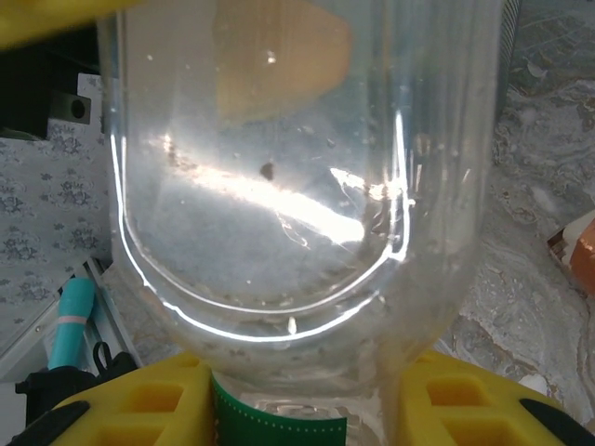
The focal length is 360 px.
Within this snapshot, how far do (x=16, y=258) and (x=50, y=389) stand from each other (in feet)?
1.034

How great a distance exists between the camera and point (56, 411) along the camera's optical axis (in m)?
0.061

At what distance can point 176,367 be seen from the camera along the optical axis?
77 millimetres

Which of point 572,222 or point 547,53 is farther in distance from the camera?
point 547,53

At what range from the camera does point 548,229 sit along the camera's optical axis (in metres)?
0.349

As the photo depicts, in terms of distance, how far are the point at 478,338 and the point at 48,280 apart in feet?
2.107

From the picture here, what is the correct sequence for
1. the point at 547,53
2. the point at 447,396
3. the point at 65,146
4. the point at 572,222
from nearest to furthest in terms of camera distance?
the point at 447,396
the point at 572,222
the point at 547,53
the point at 65,146

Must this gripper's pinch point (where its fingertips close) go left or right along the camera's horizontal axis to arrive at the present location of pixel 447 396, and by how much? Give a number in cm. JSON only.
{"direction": "right", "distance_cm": 2.8}

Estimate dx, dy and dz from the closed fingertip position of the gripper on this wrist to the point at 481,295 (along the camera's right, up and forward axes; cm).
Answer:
(17.4, -3.4, 25.3)

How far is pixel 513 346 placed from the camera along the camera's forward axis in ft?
1.038

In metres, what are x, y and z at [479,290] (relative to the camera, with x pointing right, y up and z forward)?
(0.174, -0.065, 0.349)

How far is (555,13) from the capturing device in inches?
18.22

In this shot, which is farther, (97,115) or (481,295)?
(97,115)

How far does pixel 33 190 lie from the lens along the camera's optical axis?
0.516 meters

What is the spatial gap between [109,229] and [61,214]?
0.081m

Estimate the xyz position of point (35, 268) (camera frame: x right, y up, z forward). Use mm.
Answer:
(-422, -73, 577)

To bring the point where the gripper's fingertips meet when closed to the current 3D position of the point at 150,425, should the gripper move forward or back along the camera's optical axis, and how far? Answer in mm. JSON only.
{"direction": "back", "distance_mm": 35}

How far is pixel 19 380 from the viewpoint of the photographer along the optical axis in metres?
0.578

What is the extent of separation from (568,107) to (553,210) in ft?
0.433

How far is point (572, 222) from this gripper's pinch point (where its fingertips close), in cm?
35.5

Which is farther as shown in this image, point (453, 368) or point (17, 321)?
point (17, 321)

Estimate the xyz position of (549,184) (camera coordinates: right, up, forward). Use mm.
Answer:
(257, 40, 367)

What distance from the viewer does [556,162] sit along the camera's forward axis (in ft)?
1.230

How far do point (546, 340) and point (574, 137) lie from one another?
218 millimetres

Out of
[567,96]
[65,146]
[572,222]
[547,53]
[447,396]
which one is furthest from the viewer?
[65,146]

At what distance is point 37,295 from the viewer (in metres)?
0.602
